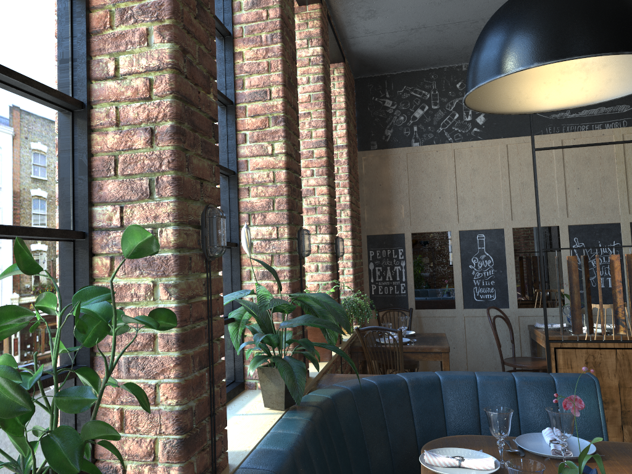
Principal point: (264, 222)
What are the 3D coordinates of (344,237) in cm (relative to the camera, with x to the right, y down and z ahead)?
(72, 13, 488)

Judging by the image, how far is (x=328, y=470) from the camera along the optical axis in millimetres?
1980

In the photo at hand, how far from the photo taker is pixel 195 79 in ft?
4.95

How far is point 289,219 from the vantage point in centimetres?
253

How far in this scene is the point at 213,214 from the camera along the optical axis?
58.0 inches

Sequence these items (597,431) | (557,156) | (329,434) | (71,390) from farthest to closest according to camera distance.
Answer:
(557,156), (597,431), (329,434), (71,390)

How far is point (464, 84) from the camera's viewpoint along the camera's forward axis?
5.46 m

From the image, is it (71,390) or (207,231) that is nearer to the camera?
(71,390)

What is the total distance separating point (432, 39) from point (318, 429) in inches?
153

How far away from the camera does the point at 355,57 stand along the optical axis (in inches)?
204

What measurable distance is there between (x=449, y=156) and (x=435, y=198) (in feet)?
1.44

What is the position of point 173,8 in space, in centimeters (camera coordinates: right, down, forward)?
(-24, -55, 140)

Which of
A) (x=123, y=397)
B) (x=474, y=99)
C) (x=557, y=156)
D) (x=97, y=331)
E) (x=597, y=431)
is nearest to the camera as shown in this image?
(x=97, y=331)

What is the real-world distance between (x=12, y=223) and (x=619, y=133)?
5484mm

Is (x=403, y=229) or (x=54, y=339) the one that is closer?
(x=54, y=339)

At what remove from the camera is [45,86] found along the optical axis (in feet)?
4.23

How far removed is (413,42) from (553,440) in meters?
3.74

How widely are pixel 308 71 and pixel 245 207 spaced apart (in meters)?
1.61

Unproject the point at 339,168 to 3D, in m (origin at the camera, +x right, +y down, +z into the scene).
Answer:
(0.68, -0.49, 4.93)

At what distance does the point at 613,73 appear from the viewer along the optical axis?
5.41 ft

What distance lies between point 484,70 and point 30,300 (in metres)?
1.29

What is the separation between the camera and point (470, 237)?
5.34 meters

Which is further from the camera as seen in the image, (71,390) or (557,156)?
(557,156)
